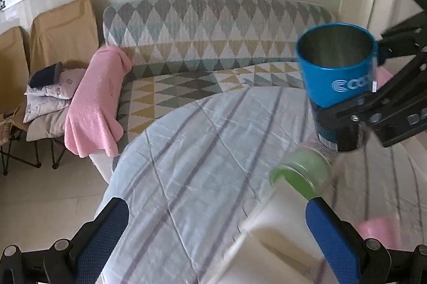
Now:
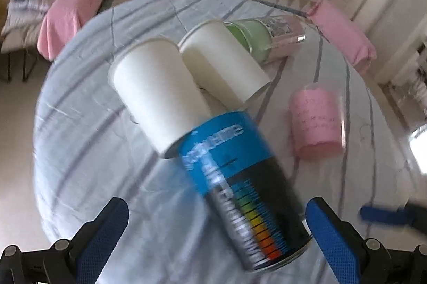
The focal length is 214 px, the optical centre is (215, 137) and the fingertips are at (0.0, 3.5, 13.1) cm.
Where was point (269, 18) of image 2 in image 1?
[323, 142]
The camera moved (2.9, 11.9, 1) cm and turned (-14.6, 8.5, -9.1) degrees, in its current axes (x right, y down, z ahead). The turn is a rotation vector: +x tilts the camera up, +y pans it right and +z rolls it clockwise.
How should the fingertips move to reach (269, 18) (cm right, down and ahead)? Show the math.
Match in image 1: (323, 142)
Lens distortion: too large to triangulate
Estimated depth ≈ 25.2 cm
Right of the camera ≈ 7.3 cm
Down from the camera ≈ -16.3 cm
Offset = (right, down, depth) − fingertips = (7.3, -16.3, 25.2) − (0.0, 3.5, 13.1) = (7.3, -19.8, 12.1) cm
Between the fingers? no
